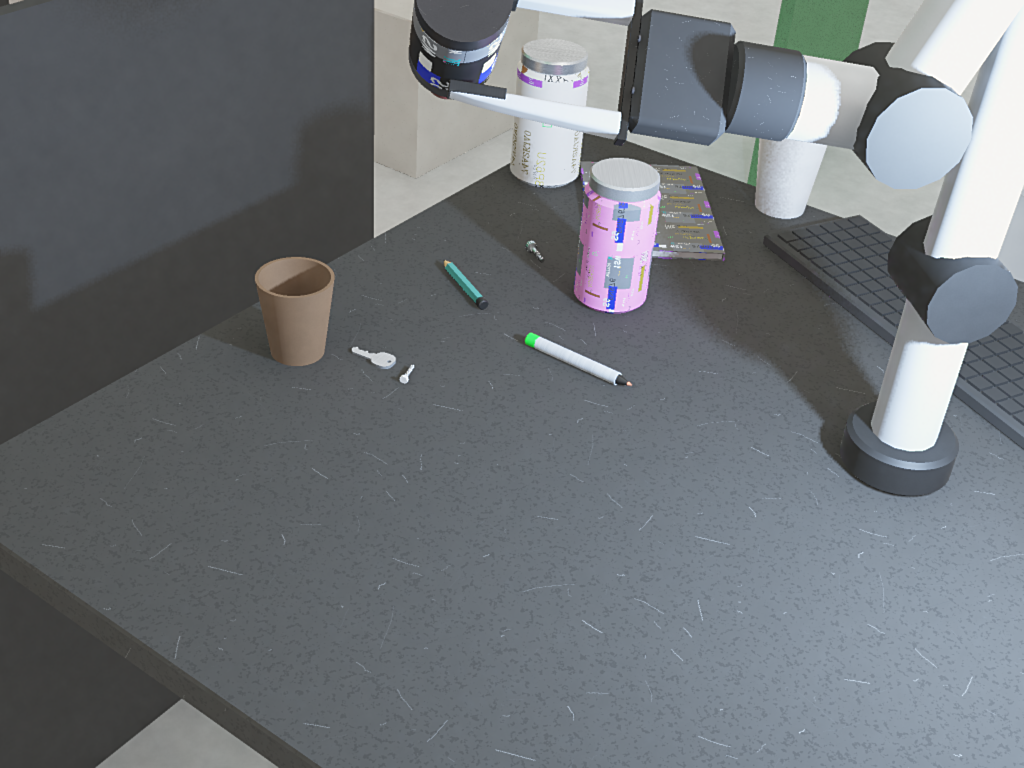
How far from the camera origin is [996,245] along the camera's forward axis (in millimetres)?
943

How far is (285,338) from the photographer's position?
1.125 metres

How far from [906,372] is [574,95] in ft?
1.787

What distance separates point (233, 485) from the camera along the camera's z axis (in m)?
1.012

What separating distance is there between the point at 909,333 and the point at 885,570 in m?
0.183

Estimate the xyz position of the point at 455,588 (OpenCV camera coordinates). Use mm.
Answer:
(-41, 148, 936)

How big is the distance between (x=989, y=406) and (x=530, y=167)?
22.24 inches

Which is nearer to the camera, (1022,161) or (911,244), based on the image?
(1022,161)

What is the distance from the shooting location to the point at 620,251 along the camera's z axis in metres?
1.205

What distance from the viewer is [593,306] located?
124.6cm

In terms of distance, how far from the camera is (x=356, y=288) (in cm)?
125.9

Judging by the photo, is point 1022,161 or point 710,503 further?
point 710,503

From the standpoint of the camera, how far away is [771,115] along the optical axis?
0.811m

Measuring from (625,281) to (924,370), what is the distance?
0.319 metres

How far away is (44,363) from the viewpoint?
1.503m

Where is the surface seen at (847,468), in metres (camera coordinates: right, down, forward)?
(0.280, 0.071, 1.080)

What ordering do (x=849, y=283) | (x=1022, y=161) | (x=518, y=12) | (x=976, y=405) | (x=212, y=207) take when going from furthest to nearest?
(x=518, y=12) > (x=212, y=207) > (x=849, y=283) > (x=976, y=405) > (x=1022, y=161)

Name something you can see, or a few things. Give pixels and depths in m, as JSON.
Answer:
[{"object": "jar", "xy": [542, 143], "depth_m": 1.421}, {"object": "marker", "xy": [576, 360], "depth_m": 1.166}]
